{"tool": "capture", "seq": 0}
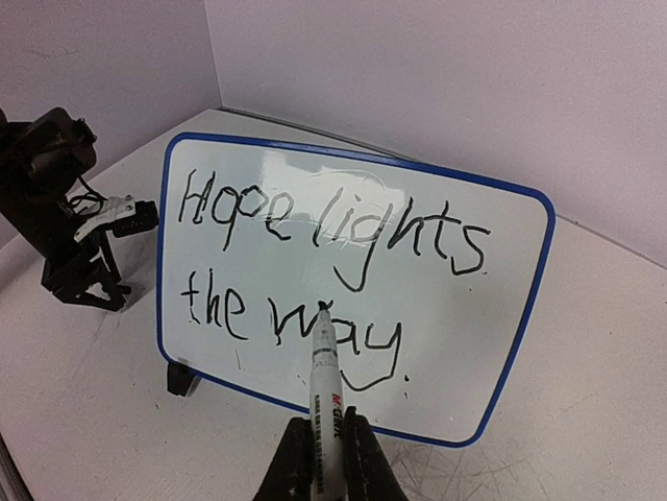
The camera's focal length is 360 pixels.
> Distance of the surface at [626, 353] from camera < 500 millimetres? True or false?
True
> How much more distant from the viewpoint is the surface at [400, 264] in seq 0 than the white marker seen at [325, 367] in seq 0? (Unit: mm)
134
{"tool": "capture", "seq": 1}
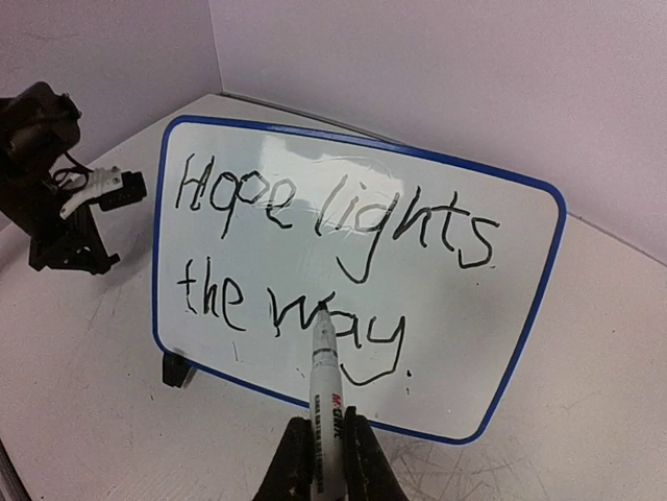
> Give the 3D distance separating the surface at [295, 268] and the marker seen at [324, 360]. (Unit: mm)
149
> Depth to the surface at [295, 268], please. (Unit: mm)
256
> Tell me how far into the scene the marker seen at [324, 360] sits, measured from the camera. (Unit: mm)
110
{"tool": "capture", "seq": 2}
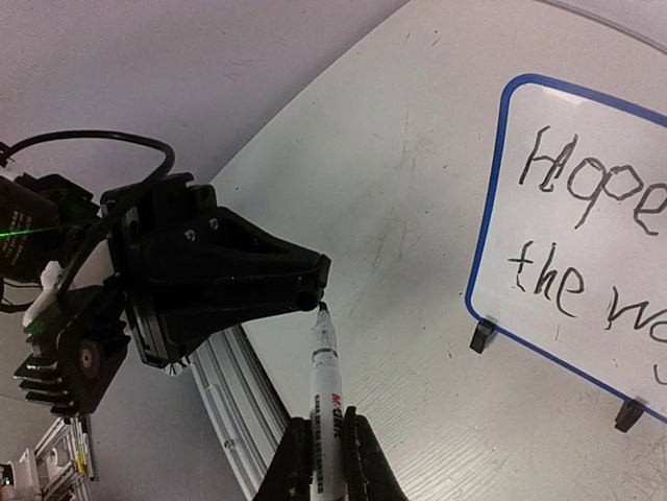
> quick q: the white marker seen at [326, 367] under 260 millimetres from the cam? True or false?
True
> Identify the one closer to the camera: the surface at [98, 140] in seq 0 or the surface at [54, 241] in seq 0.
surface at [54, 241] in seq 0
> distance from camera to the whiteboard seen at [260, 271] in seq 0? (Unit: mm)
272
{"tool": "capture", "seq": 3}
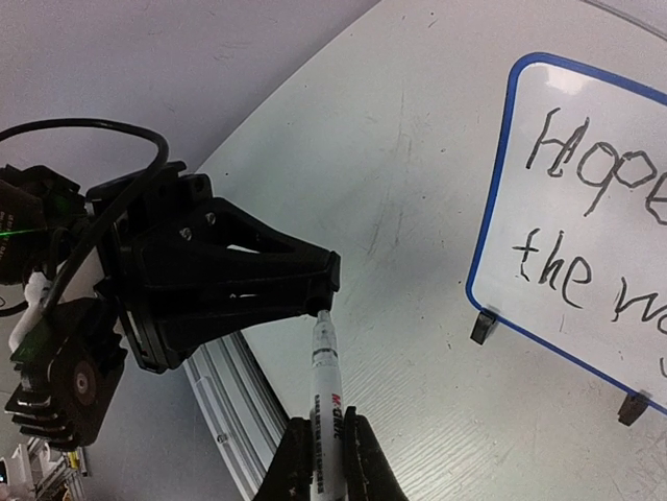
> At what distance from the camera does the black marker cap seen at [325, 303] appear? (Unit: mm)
147
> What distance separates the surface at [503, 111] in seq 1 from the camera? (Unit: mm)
475
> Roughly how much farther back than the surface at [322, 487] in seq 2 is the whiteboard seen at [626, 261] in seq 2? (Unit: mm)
103
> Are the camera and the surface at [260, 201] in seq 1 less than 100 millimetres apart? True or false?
False
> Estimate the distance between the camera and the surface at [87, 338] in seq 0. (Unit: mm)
357
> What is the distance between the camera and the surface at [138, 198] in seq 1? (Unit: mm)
341
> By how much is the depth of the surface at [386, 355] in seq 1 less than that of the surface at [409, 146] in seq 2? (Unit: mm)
195
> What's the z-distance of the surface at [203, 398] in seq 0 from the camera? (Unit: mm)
315
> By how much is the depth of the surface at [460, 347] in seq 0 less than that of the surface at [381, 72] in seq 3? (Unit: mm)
244
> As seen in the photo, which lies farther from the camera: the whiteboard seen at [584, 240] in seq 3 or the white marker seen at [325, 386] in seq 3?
whiteboard
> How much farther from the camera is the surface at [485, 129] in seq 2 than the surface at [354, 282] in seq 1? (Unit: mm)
153
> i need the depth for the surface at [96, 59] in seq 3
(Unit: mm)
405
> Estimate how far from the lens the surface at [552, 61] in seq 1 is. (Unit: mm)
377
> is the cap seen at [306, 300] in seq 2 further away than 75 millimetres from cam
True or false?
True
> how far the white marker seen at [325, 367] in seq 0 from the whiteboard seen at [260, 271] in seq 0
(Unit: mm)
172
